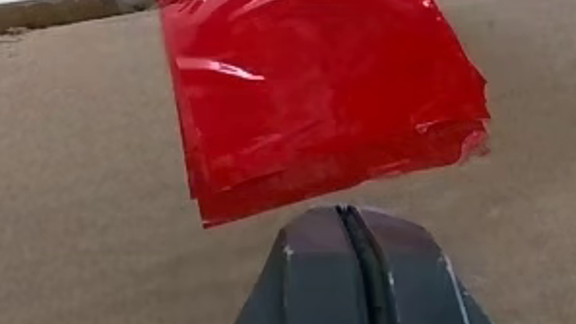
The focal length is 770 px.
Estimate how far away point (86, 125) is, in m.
0.120
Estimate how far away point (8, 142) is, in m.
0.118
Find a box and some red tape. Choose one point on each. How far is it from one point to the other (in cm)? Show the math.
Box: pixel (20, 299), depth ≈ 10.3 cm
Red tape: pixel (317, 86), depth ≈ 12.2 cm
Offset in the image plane ≈ 5.1 cm
Depth offset = 12.2 - 10.3 = 1.9 cm
Total distance = √(offset in the image plane² + depth offset²) = √(5.1² + 1.9²) = 5.4 cm
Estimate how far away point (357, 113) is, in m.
0.118
